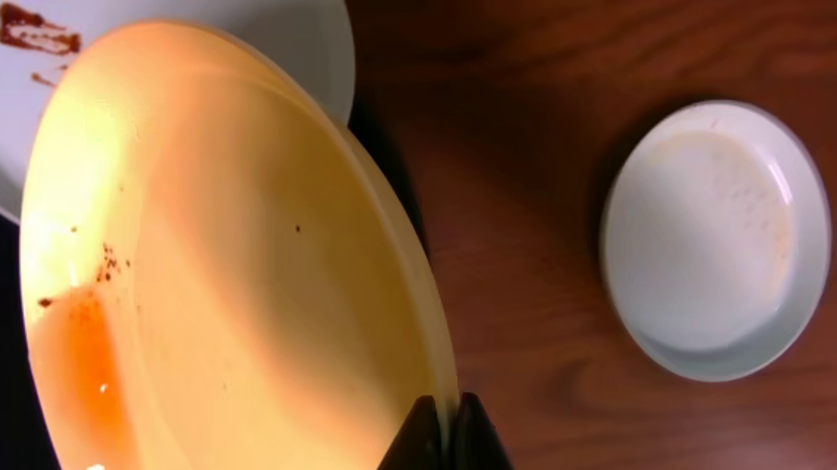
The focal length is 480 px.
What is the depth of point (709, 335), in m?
0.34
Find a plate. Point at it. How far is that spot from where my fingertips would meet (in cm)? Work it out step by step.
Where the fingertips would meet: at (440, 437), depth ≈ 9.5 cm
Plate: at (715, 244), depth ≈ 34.0 cm
Ahead = object depth − fingertip depth = 34.0 − 9.5 = 24.5 cm
Right of the fingertips ≈ 19.7 cm
Down from the fingertips ≈ -4.8 cm
Straight-line distance = √(ahead² + right² + down²) = √(24.5² + 19.7² + (-4.8)²) = 31.8 cm
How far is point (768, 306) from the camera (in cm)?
35.5
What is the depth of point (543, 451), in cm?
30.8
